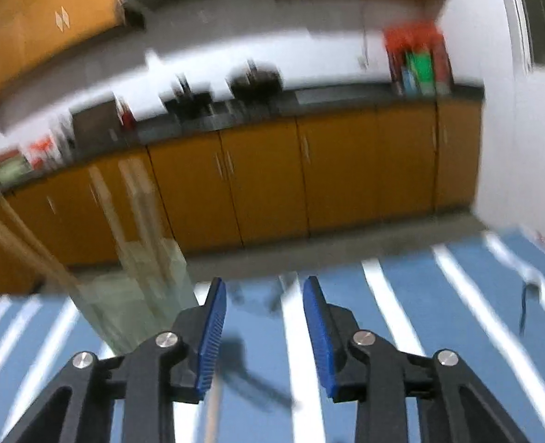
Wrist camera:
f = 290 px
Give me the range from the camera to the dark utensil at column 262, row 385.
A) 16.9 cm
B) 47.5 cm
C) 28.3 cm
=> C
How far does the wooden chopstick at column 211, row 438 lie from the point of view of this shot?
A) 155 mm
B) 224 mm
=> B
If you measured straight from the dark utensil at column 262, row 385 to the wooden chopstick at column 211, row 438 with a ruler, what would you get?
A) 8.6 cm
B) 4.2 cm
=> A
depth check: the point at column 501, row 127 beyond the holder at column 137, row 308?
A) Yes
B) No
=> A
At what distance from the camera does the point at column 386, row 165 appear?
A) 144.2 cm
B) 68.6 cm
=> A
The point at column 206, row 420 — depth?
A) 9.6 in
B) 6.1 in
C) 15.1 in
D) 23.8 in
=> A
